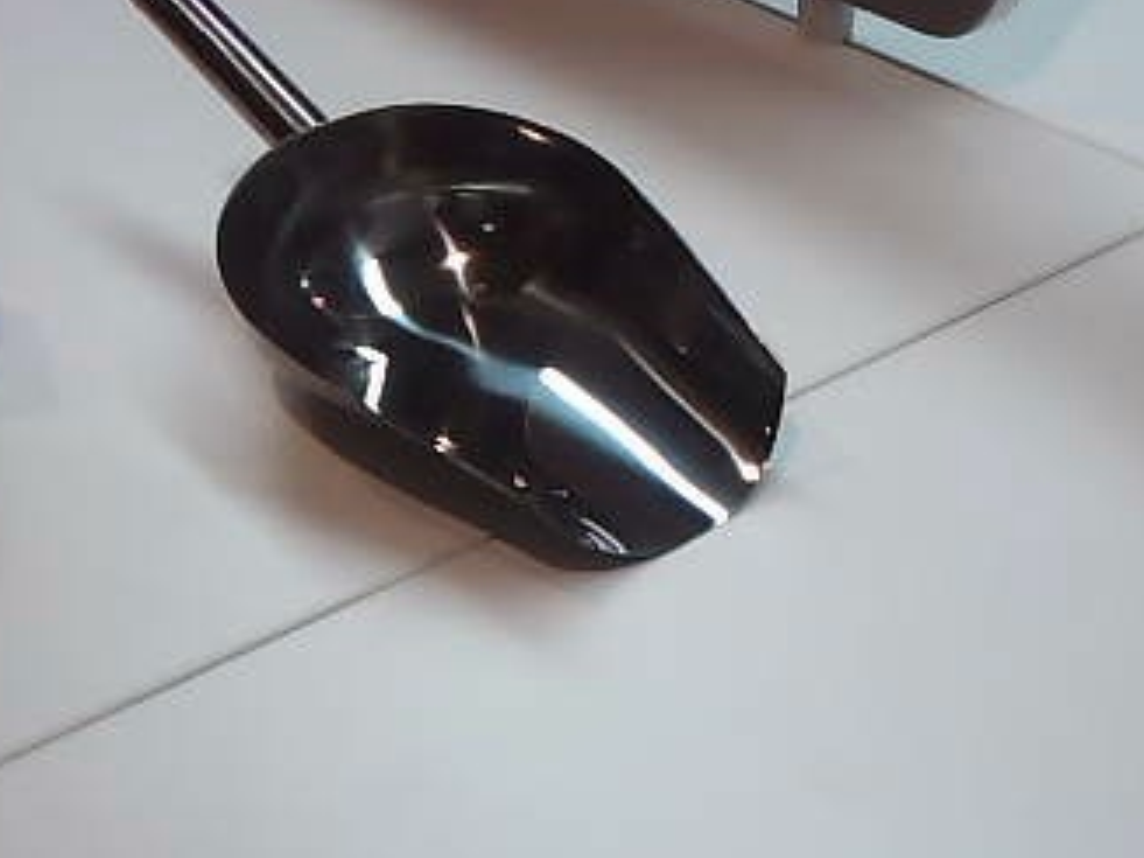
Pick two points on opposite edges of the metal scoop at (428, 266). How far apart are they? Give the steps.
Real span ≈ 11.4 cm
Edge pixels: (339, 451), (502, 114)
Span in pixels = √((502 − 339)² + (451 − 114)²) = 374 px
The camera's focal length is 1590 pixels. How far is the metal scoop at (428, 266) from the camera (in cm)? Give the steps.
Distance from the camera = focal length × real span ÷ span in pixels = 1590 × 11.4 ÷ 374 = 48.5 cm
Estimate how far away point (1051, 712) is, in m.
0.354
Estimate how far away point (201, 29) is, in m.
0.487
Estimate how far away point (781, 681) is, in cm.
36.4
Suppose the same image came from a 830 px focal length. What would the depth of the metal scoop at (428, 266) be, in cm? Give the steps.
Distance from the camera = focal length × real span ÷ span in pixels = 830 × 11.4 ÷ 374 = 25.3 cm
